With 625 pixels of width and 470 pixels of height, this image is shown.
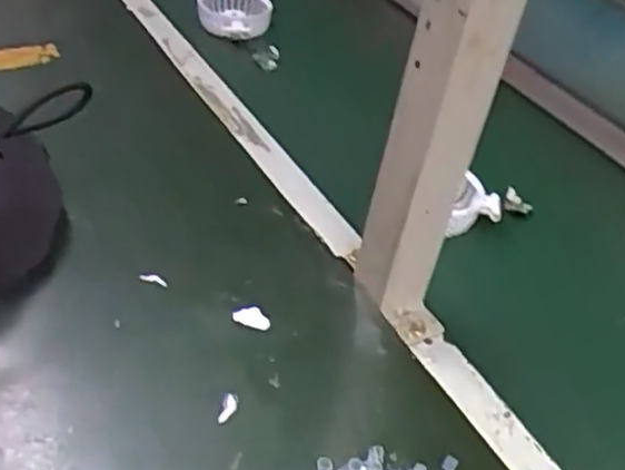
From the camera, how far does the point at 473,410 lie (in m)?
0.50

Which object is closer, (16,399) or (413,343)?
(16,399)

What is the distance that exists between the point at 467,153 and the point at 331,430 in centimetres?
19.2

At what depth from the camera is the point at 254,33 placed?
90.3 centimetres

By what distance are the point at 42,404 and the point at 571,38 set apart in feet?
3.38

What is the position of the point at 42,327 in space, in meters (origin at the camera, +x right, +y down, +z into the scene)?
(-0.181, 0.062, 0.488)

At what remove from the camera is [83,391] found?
0.46 m

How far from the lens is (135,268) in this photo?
536mm

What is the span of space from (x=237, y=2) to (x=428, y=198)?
1.828 ft

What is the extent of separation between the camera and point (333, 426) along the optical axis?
452mm

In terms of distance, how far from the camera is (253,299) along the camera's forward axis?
0.53 m

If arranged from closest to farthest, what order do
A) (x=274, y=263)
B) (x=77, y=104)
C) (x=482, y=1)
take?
(x=482, y=1)
(x=77, y=104)
(x=274, y=263)

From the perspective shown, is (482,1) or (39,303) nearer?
(482,1)

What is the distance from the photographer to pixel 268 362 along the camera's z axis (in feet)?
1.60

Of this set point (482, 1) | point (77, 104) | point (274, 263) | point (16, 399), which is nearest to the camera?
point (482, 1)

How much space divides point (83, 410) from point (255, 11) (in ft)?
2.00

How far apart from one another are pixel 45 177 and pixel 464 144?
31.2 centimetres

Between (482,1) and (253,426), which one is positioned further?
(253,426)

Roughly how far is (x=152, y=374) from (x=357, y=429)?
0.439 ft

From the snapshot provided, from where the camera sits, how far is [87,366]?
470 mm

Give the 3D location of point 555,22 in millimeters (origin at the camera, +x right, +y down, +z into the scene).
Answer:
(377, -329, 1160)

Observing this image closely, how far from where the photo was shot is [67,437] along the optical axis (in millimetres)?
429

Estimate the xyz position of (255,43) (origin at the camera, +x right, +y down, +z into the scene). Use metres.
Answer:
(-0.069, -0.228, 0.884)
